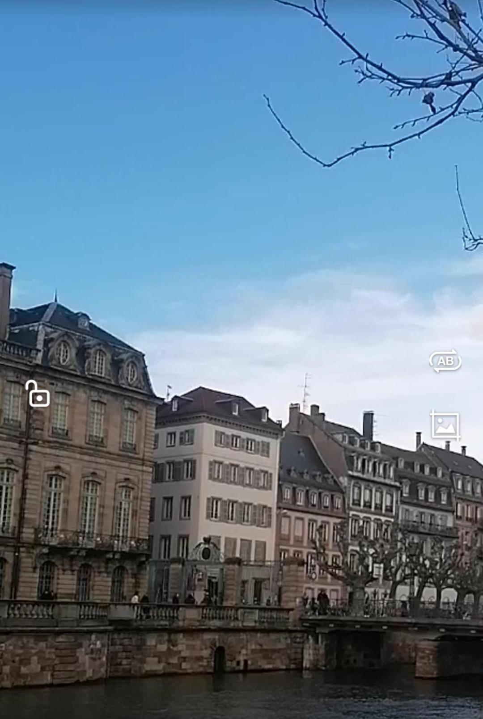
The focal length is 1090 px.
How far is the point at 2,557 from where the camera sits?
141 feet

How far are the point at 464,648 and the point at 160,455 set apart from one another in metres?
18.5

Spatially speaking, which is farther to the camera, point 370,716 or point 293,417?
point 293,417

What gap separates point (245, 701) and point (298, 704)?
156 centimetres

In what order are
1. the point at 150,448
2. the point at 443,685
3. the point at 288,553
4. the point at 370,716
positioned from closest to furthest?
the point at 370,716
the point at 443,685
the point at 150,448
the point at 288,553

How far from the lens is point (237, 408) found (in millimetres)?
58625

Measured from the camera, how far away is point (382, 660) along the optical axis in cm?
5156

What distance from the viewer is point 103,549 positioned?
46.0 meters

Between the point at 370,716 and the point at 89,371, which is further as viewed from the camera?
the point at 89,371

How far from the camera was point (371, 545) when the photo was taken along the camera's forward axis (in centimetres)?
5338

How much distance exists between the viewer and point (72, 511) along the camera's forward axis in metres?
45.8

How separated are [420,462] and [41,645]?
46.3 meters

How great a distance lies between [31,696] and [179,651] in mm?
10387

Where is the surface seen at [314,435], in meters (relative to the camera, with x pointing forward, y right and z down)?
(67.88, 4.52, 4.70)

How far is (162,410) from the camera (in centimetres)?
5906

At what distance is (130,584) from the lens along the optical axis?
48.1m

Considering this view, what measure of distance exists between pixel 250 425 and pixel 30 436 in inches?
648

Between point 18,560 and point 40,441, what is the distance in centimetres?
492

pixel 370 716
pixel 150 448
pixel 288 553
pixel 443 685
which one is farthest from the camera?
pixel 288 553

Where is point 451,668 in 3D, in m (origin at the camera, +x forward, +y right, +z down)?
(47.16, 9.09, 13.35)

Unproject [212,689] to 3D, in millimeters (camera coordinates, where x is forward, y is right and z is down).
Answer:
(34969, -924, 10585)

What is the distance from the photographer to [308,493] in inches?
2477

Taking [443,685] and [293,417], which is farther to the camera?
[293,417]
